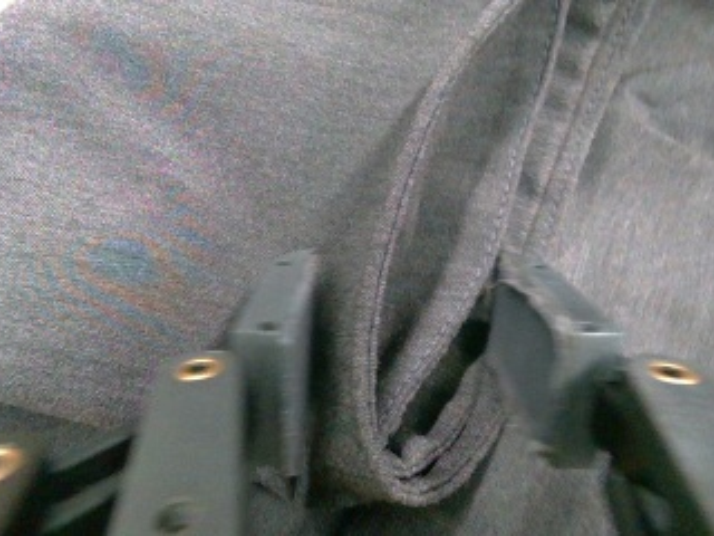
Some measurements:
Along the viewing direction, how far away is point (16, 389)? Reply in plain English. Roughly 9.6 centimeters from the viewpoint.
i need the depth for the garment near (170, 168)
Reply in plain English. Maybe 12.4 centimeters.
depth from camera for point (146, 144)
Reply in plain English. Somewhere near 12.3 centimeters.
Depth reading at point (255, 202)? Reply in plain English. Depth: 12.8 centimeters.
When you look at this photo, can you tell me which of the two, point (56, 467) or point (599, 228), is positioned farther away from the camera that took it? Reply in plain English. Point (599, 228) is farther.
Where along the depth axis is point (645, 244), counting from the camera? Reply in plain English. The depth is 14.1 centimeters.
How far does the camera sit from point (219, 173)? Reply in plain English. Depth: 12.9 centimeters.
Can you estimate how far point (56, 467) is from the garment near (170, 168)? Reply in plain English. 8.0 centimeters or so.
